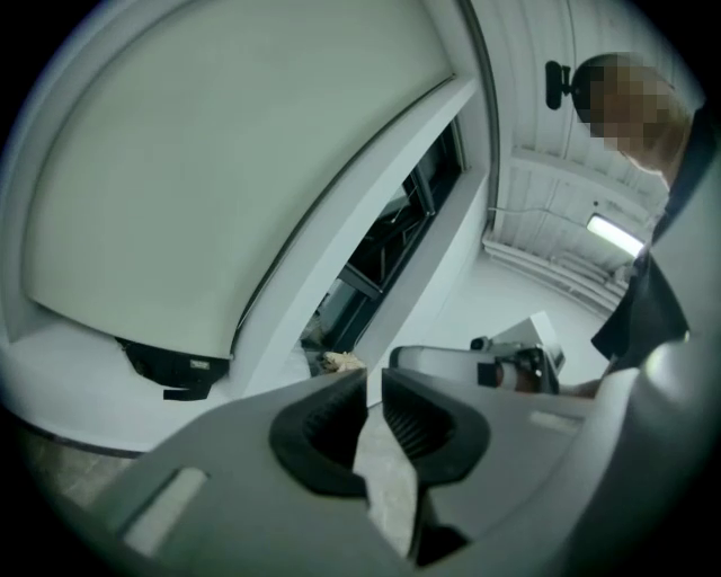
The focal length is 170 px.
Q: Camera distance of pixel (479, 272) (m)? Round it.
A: 2.27 metres.
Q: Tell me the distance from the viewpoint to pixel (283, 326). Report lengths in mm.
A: 459 millimetres.
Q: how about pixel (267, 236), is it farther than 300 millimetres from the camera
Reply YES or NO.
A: YES.
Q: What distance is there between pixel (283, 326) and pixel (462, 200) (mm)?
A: 1503 millimetres.
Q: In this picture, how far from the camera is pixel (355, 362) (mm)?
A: 1083 millimetres.
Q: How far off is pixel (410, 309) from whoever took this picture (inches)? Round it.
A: 44 inches.
